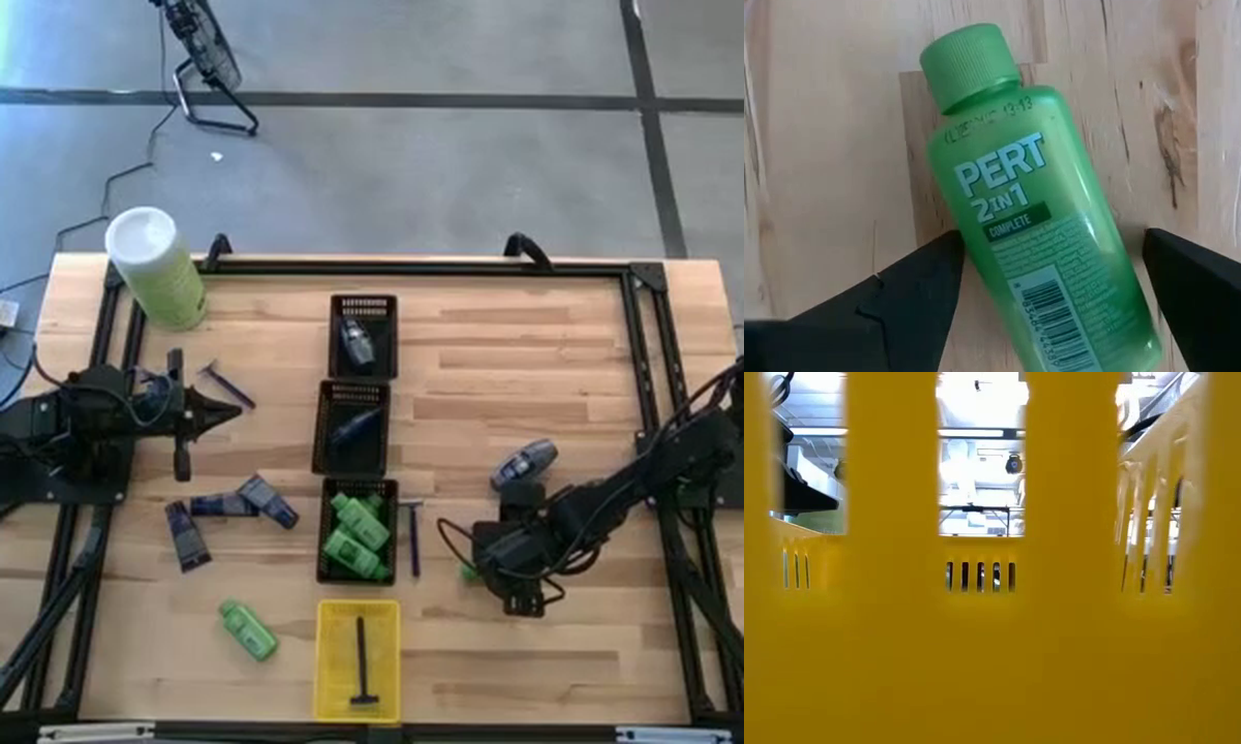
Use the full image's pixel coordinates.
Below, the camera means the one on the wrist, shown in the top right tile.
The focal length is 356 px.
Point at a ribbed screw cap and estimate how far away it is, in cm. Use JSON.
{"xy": [969, 67], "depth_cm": 8.2}
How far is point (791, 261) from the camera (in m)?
0.11
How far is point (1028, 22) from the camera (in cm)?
10.2
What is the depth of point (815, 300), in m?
0.11
